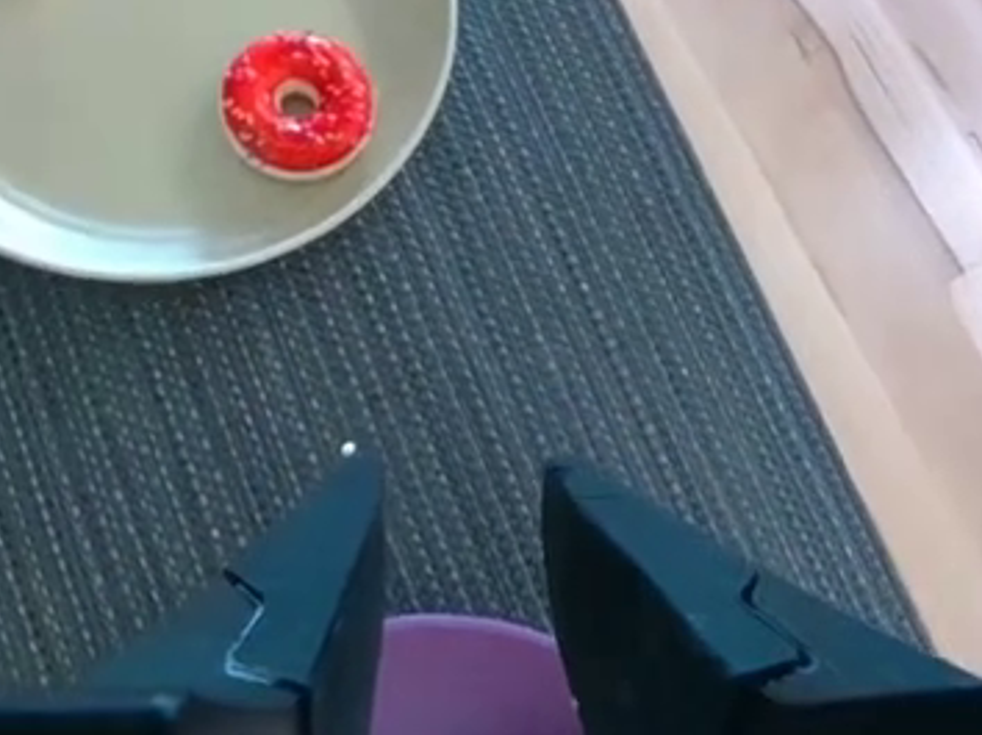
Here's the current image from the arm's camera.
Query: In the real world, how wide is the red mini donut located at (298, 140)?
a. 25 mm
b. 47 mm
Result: b
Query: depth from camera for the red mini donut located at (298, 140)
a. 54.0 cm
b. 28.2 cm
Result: b
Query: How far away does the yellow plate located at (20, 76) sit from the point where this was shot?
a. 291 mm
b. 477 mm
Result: a
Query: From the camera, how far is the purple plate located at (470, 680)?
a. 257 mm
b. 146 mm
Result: a
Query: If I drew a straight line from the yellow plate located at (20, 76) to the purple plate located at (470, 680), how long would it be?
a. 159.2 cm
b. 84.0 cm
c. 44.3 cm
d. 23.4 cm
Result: d
